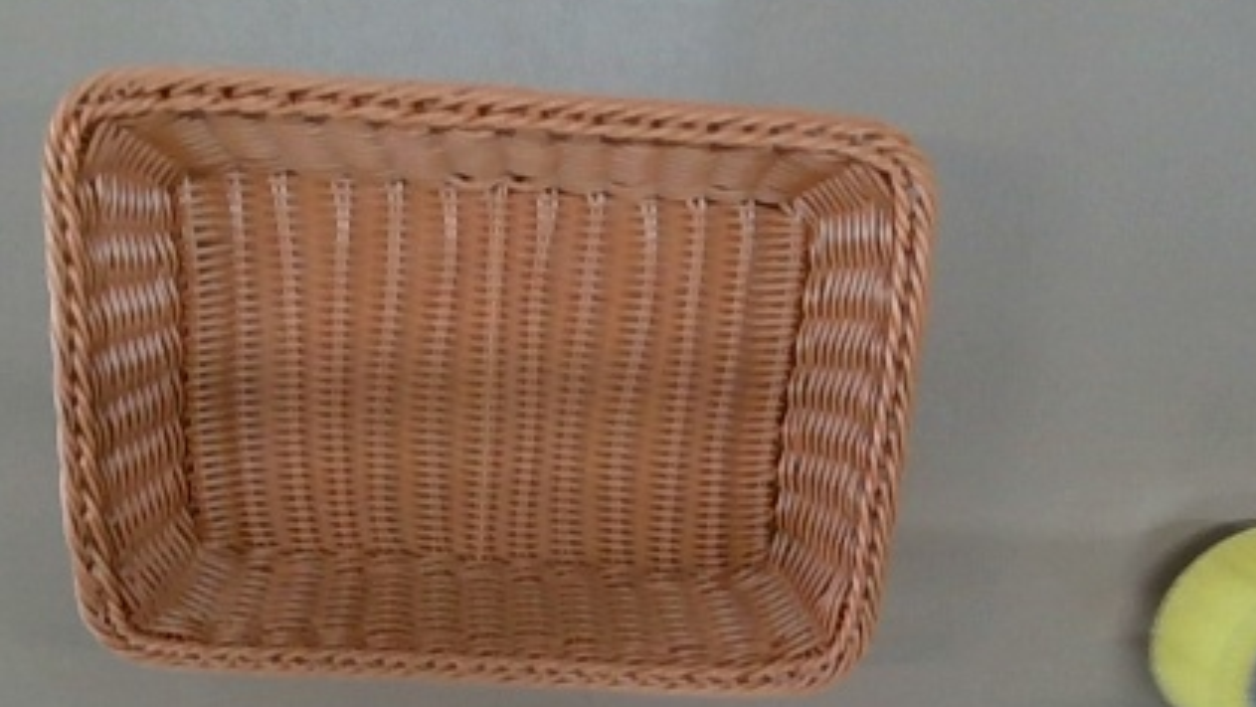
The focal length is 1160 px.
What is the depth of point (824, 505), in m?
0.514
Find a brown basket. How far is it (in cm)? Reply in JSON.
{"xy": [487, 374], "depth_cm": 52.1}
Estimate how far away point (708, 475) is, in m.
0.539
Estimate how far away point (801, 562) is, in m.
0.532
